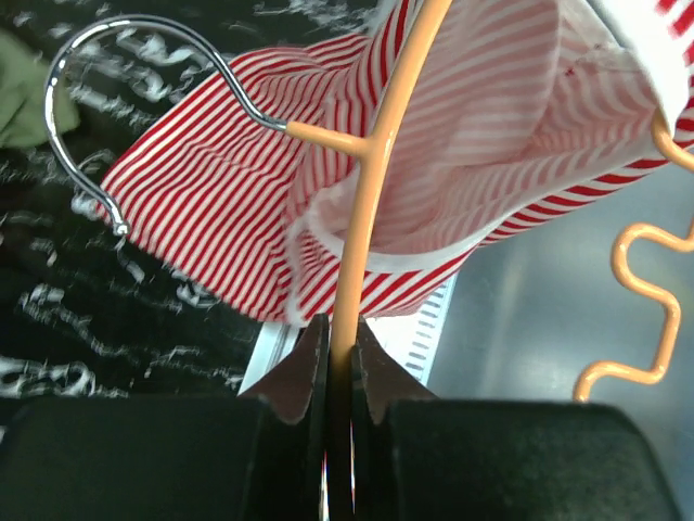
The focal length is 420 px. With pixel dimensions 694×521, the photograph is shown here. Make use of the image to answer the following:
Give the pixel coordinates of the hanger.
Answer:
(376, 147)

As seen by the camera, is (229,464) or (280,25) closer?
(229,464)

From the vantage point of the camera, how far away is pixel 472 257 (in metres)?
0.453

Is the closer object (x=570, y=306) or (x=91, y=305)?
(x=91, y=305)

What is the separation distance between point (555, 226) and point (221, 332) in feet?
1.246

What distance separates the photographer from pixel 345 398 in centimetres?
10.1

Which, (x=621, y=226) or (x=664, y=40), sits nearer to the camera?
(x=664, y=40)

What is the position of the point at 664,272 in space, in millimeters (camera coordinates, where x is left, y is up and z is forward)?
(-380, -10, 503)

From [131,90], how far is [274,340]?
282 mm

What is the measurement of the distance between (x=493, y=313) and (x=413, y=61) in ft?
1.264

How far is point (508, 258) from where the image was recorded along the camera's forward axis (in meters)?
0.462

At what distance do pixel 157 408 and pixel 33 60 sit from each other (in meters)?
0.447

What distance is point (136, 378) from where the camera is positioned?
1.218ft

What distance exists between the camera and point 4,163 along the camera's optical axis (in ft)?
1.240

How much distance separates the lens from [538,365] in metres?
0.448

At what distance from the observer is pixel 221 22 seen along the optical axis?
44.3 cm

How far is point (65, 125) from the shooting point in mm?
385

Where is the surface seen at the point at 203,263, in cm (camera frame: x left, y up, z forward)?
(12.8, 0.1, 37.1)
